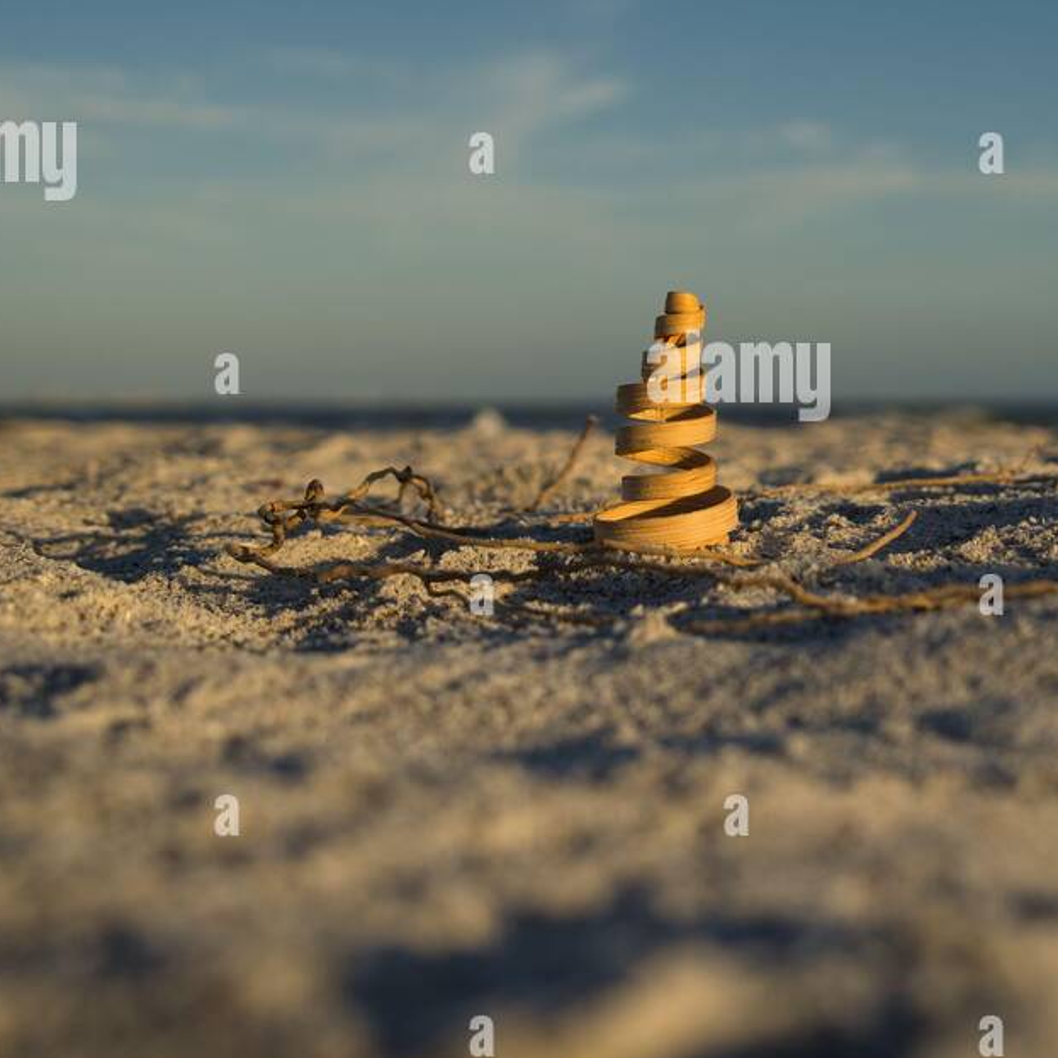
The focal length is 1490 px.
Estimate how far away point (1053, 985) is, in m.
0.263
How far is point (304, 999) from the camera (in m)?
0.258
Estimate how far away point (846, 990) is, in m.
0.261
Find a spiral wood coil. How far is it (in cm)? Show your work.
Position in the image: (669, 444)
Edge pixels: (664, 547), (675, 291)
Apparent size = √((675 − 664)² + (547 − 291)²) = 256 px
True size ≈ 9.0 cm
Distance from the camera = focal length × true size ÷ apparent size = 1490 × 9.0 ÷ 256 = 52.4 cm
